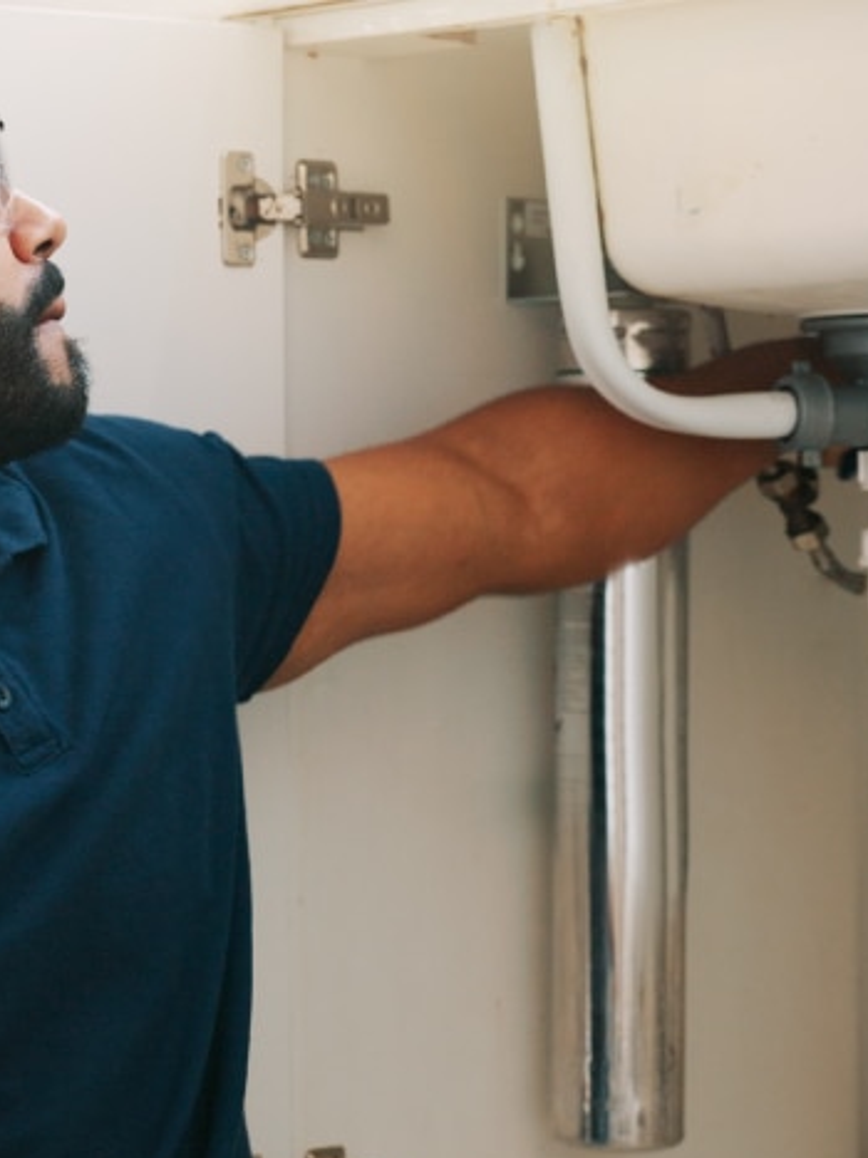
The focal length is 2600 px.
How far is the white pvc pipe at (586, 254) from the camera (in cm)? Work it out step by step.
Endpoints: (536, 23), (772, 439)
Actual span ~ 25.2 cm
Span in pixels = sqrt((772 - 536)**2 + (439 - 23)**2) = 478 px
Depth = focal length * actual span / span in pixels = 2600 * 25.2 / 478 = 137.1 cm
